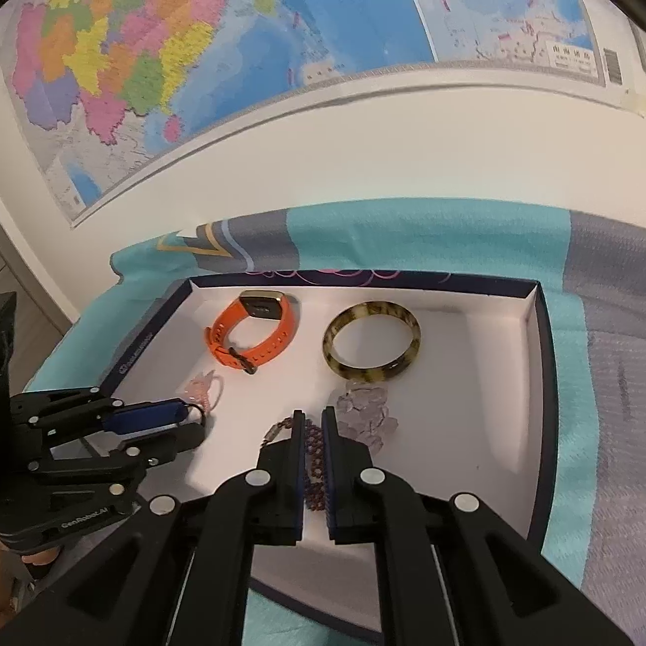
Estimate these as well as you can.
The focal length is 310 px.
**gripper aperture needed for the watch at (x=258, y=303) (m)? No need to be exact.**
Best guess: 0.07 metres.

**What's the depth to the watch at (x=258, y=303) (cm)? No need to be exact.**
The camera is 23 centimetres from the watch at (x=258, y=303).

